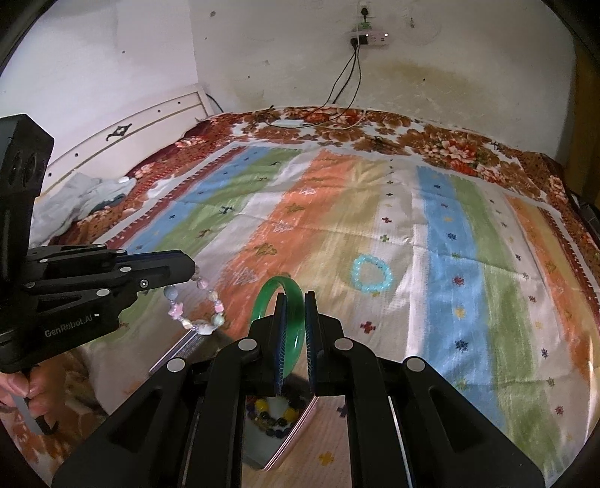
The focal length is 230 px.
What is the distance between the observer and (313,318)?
9.6cm

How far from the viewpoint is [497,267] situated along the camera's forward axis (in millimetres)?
319

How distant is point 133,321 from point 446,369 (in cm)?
44.6

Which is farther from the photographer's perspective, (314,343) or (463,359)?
(463,359)

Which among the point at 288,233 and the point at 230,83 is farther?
the point at 230,83

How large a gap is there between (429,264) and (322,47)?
104.2 cm

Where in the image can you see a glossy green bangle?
(295, 319)

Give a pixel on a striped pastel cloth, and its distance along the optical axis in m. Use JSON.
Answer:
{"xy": [468, 281], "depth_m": 0.307}

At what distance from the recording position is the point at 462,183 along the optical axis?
559mm

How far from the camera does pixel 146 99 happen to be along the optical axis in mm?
782

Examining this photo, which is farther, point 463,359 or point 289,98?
point 289,98

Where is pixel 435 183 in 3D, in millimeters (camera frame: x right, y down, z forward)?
(388, -177, 557)

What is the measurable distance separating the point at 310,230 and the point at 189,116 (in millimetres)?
1124

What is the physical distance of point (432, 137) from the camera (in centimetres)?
75.2

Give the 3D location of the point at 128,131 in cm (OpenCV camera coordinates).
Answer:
(-78.5, -52.3, 74.3)

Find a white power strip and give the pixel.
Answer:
(369,39)

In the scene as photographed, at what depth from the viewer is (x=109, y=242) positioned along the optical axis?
42.5 centimetres

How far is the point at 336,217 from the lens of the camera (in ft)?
1.478

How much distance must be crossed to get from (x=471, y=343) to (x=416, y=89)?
3.348ft

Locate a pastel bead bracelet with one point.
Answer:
[202, 311]

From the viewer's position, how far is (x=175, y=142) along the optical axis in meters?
0.943
